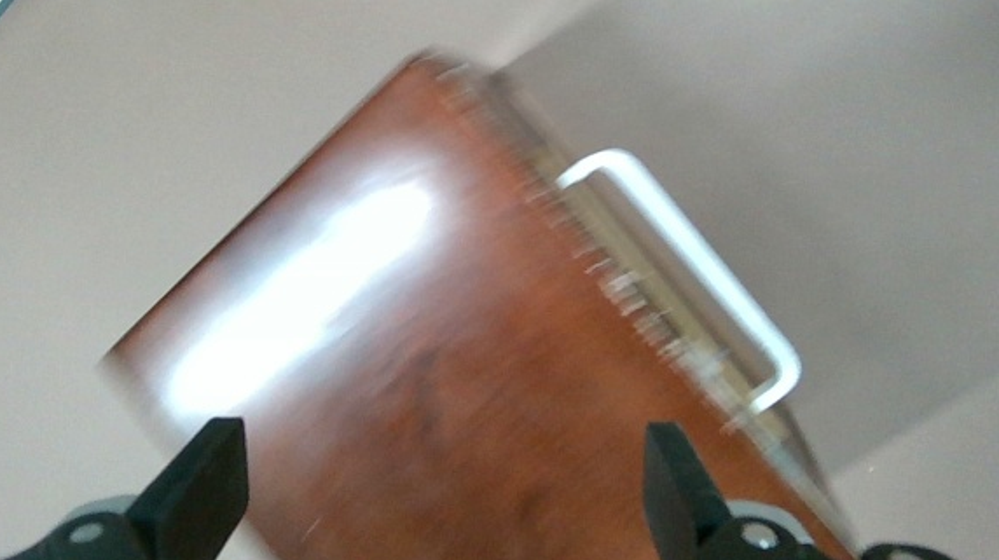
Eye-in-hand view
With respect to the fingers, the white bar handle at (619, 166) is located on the right.
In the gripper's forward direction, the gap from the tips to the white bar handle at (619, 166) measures 203 millimeters.
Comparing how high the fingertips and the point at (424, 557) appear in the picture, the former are higher.
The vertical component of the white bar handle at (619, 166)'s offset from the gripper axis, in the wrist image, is 63 millimeters up.
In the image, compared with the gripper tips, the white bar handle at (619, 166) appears higher.
